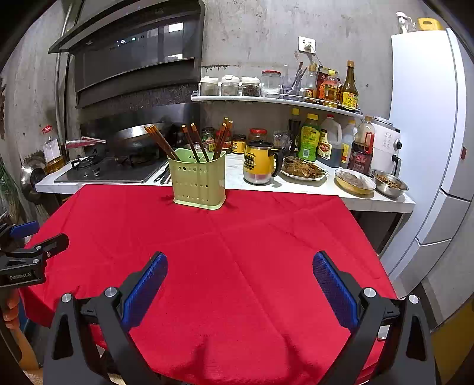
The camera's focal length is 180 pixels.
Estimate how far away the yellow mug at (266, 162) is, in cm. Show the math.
True size ≈ 12.0 cm
Endpoints: (244, 161), (282, 164)
Apparent size = √((282 − 244)² + (164 − 161)²) = 38 px
Depth = focal length × true size ÷ apparent size = 180 × 12.0 ÷ 38 = 56.8 cm
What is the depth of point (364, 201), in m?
0.561
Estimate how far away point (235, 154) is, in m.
0.881
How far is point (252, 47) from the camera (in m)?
0.634
